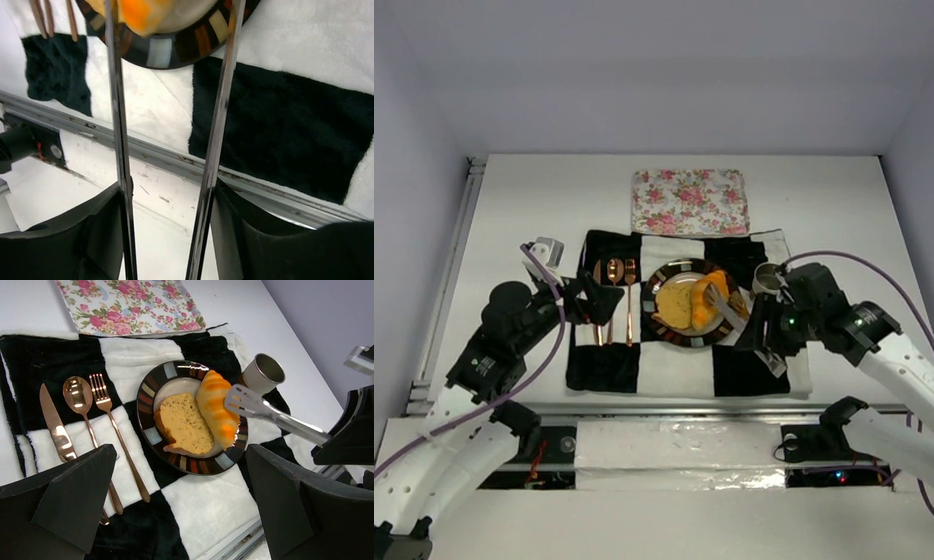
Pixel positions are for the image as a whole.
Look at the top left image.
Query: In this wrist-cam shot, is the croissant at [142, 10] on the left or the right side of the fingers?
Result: Left
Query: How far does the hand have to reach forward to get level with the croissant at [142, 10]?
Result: 4.5 inches
